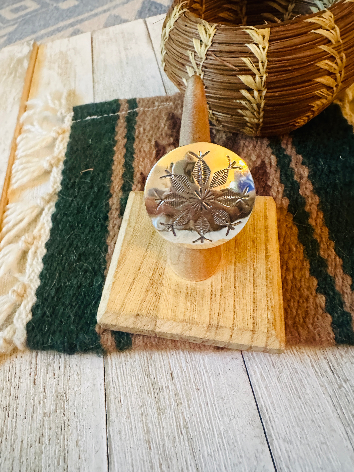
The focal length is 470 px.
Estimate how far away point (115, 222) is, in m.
0.241
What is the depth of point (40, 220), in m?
0.247
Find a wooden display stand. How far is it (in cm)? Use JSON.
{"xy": [202, 302], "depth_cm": 19.1}
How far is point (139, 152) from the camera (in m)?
0.270
